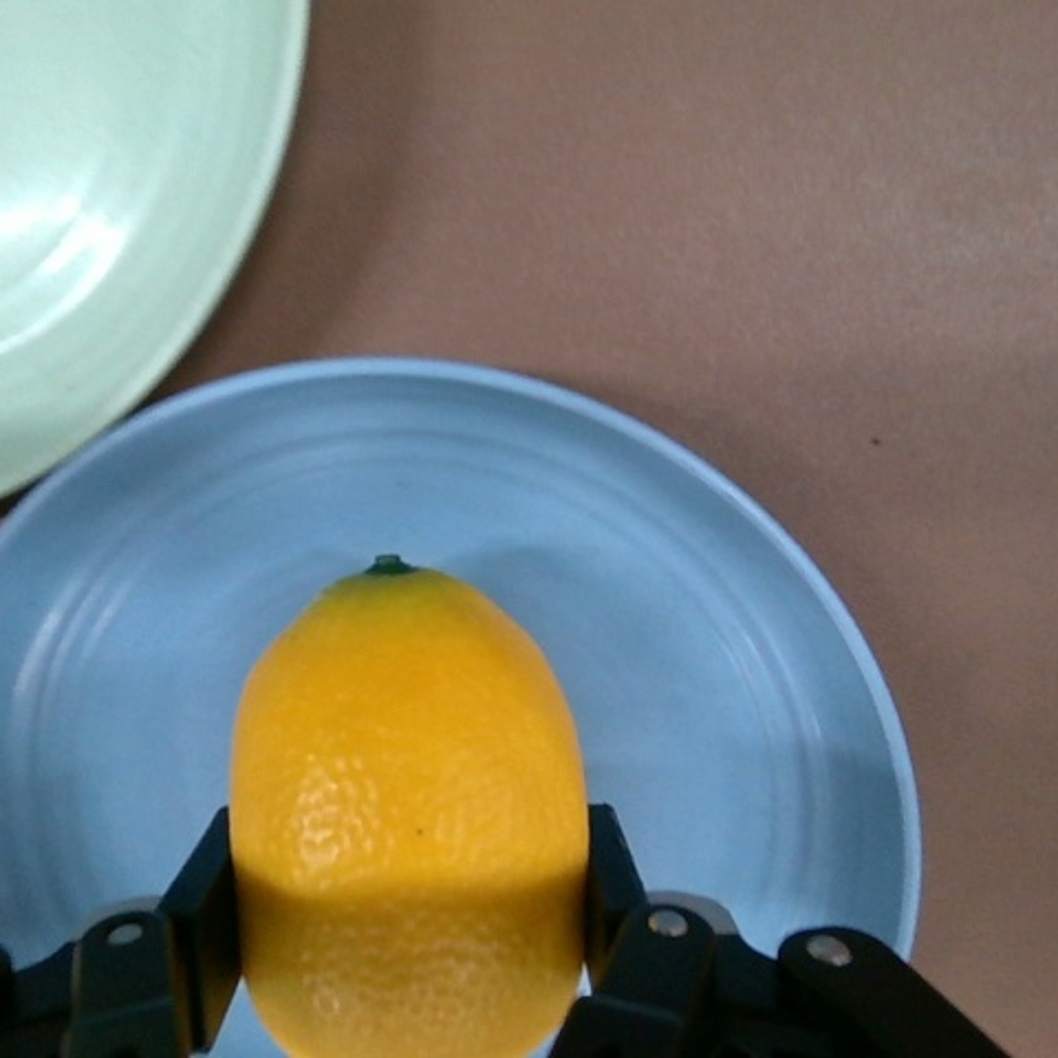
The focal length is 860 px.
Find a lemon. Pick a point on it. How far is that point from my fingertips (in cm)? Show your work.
Where the fingertips would meet: at (416, 843), depth ≈ 16.4 cm
Lemon: at (411, 816), depth ≈ 12.0 cm
Ahead = object depth - fingertip depth = 12.0 - 16.4 = -4.4 cm
Right of the fingertips ≈ 0.2 cm
Down from the fingertips ≈ -2.0 cm
Straight-line distance = sqrt(ahead^2 + right^2 + down^2) = sqrt((-4.4)^2 + 0.2^2 + (-2.0)^2) = 4.8 cm
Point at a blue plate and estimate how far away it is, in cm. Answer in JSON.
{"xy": [102, 629], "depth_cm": 17.5}
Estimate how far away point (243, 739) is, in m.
0.135
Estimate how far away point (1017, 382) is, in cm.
16.0
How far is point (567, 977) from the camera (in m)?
0.128
